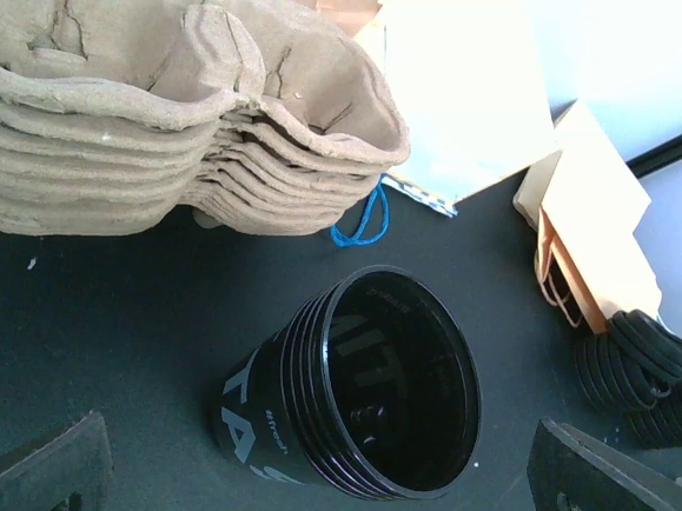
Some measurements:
Q: am i left of the nested black cups at (352, 389)
Answer yes or no.
A: Yes
Q: How far forward along the gripper's pointing direction does the nested black cups at (352, 389) sit relative to the gripper's fingertips? A rough figure will do. Don't use digits.
A: Twelve centimetres
